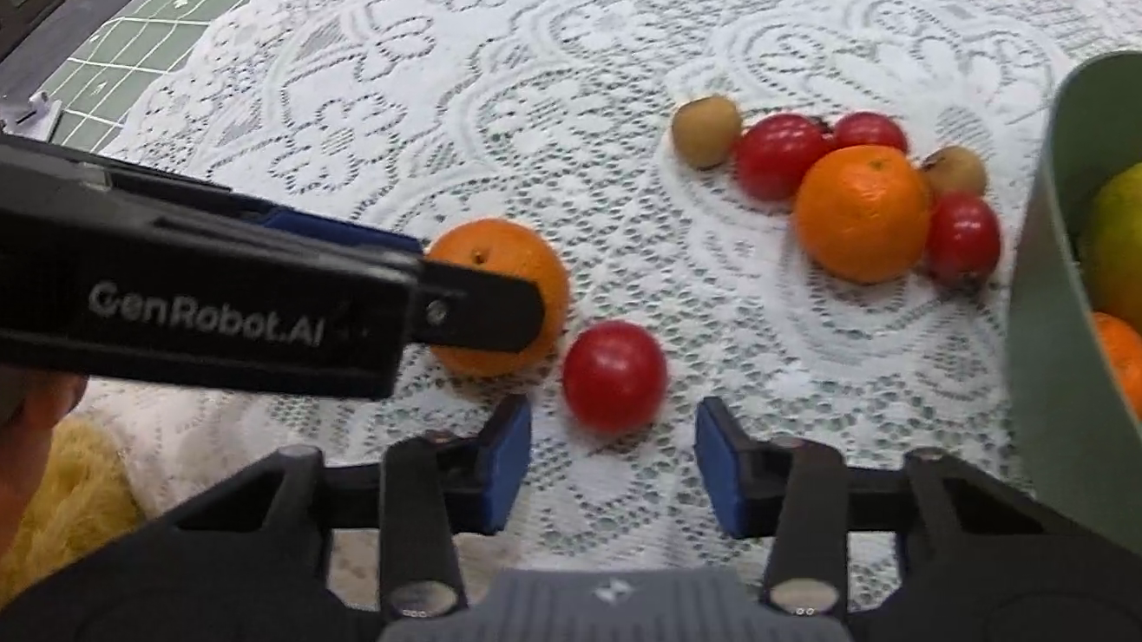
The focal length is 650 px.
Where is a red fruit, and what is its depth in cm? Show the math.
Location: (613, 376)
Edge pixels: (601, 322), (628, 438)
Apparent size = sqrt((628 - 601)^2 + (438 - 322)^2) = 119 px
Real size ≈ 3.3 cm
Distance from the camera = focal length * real size / apparent size = 650 * 3.3 / 119 = 18.0 cm
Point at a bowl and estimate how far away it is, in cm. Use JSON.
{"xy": [1049, 297], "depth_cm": 12.1}
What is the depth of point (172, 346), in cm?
6.7
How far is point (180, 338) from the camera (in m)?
0.067
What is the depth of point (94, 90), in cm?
34.5
